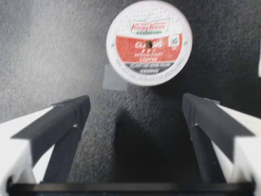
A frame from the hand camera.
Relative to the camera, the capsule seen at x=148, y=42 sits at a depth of 15.3 centimetres.
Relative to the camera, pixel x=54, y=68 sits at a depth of 19.6 centimetres.
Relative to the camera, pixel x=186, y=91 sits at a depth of 18.5 centimetres.
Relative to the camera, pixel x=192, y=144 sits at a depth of 18.1 centimetres.
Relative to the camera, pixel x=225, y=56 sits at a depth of 18.5 centimetres.
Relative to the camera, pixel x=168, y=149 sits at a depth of 18.3 centimetres.
